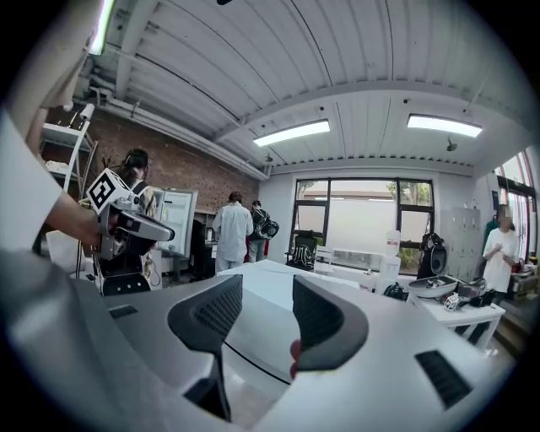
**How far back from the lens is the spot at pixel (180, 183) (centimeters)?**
206 centimeters.

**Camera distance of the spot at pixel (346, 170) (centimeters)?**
273 centimeters.

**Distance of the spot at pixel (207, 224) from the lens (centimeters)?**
257 centimeters.

